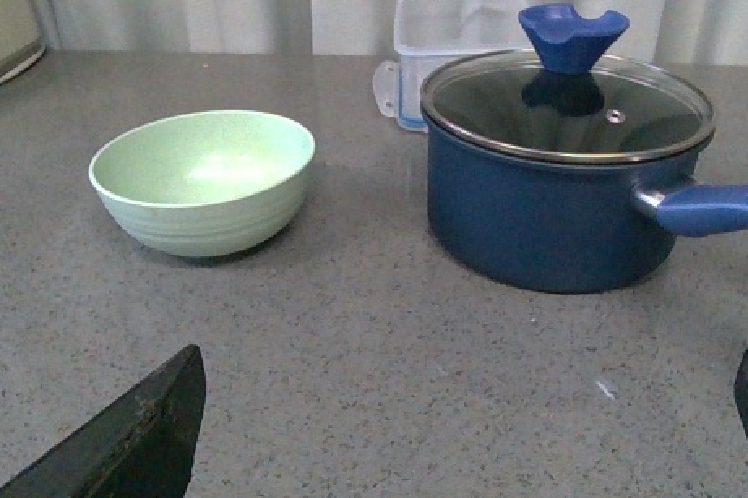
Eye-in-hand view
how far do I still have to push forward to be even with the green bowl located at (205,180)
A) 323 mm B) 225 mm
A

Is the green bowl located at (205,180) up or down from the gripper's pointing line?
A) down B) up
A

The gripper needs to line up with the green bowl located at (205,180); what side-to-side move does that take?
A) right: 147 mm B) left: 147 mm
B

